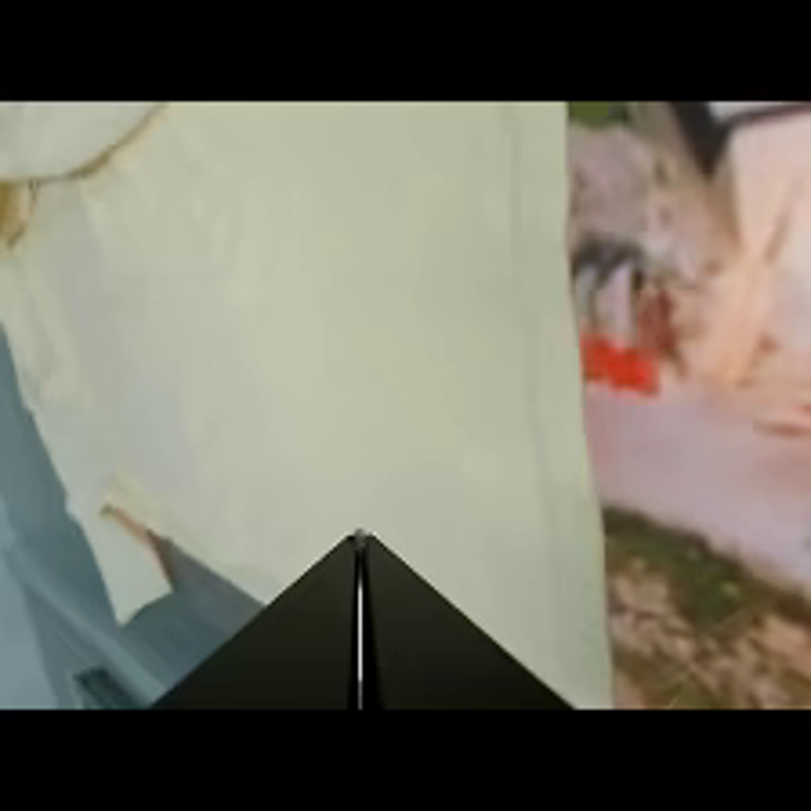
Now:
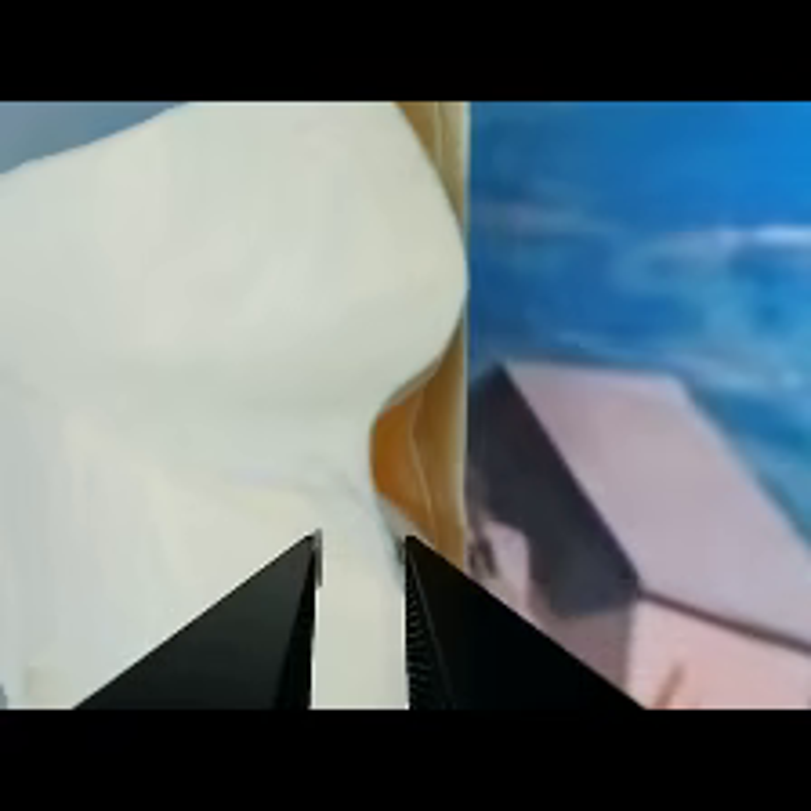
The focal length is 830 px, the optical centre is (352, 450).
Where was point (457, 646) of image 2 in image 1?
on the gripper
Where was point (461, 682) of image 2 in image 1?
on the gripper
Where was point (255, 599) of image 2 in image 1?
on the gripper
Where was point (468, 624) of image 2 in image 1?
on the gripper
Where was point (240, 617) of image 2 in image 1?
on the gripper
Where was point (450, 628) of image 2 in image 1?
on the gripper
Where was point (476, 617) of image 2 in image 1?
on the gripper
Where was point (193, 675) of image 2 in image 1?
on the gripper
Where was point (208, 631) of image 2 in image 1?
on the gripper
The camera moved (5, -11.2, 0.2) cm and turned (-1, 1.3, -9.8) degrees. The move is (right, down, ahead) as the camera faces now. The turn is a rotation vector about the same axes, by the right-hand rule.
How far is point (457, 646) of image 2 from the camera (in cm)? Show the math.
Same point in image 1: it moves with the camera, so can't triangulate
Depth ≈ 14.4 cm
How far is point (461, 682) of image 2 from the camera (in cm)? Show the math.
Same point in image 1: it moves with the camera, so can't triangulate
Depth ≈ 14.0 cm
